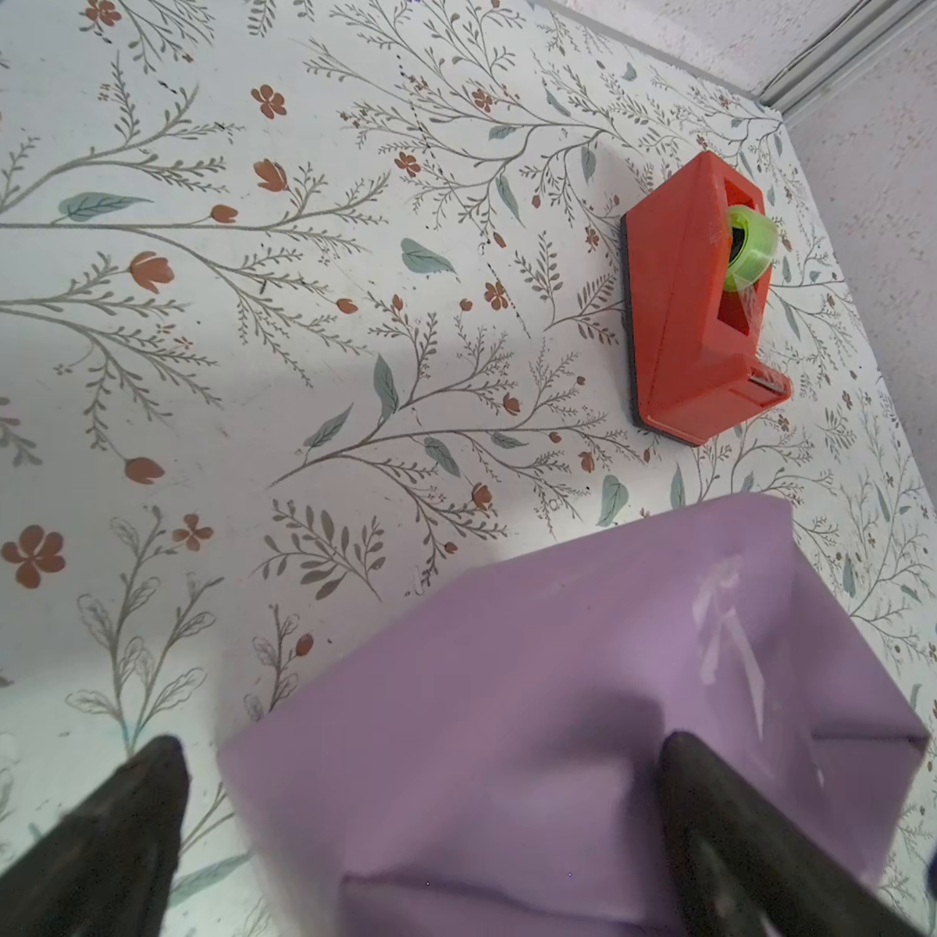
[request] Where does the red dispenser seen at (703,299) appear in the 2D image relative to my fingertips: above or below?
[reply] above
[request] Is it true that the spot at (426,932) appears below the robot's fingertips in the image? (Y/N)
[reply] Y
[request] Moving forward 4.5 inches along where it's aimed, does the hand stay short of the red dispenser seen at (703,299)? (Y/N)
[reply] Y
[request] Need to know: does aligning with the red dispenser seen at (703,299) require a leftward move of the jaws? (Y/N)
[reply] N
